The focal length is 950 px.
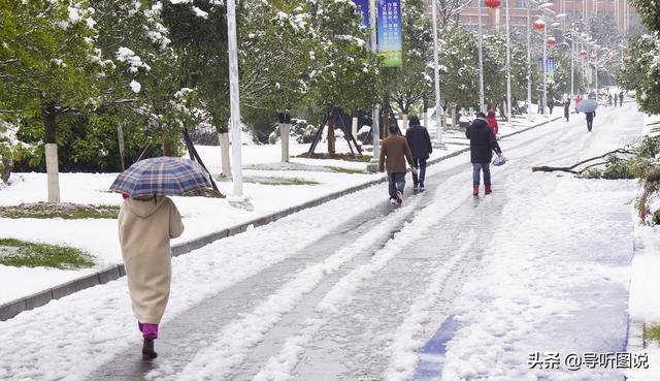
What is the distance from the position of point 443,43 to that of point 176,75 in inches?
1455

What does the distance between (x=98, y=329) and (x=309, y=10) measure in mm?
27211

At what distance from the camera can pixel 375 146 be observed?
31.9 meters

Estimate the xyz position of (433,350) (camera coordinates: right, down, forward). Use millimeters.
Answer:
(819, 1263, 7477)

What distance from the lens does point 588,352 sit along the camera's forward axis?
7.16 meters

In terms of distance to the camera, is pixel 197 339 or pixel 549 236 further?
pixel 549 236

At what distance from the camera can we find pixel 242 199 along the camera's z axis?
63.4 feet

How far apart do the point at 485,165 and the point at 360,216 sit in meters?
4.38

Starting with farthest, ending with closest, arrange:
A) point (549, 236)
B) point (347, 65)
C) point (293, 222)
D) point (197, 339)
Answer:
point (347, 65) → point (293, 222) → point (549, 236) → point (197, 339)

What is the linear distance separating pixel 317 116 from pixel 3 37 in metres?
25.9

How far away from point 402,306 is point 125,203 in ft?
10.0

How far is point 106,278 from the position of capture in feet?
38.6

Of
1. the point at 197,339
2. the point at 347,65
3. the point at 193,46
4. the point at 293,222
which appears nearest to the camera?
the point at 197,339

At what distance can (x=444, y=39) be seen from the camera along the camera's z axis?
198 ft

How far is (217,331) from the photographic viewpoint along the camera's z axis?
8.54m

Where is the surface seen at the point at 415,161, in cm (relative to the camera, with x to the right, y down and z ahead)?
(223, -76, 2477)

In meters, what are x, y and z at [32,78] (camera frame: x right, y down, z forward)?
(-4.44, -1.66, 14.11)

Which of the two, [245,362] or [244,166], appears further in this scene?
[244,166]

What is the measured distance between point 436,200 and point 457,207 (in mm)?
1509

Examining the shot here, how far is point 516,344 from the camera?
7527mm

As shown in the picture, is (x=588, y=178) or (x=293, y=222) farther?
(x=588, y=178)

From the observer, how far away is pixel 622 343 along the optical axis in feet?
24.2

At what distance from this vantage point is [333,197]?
75.2ft
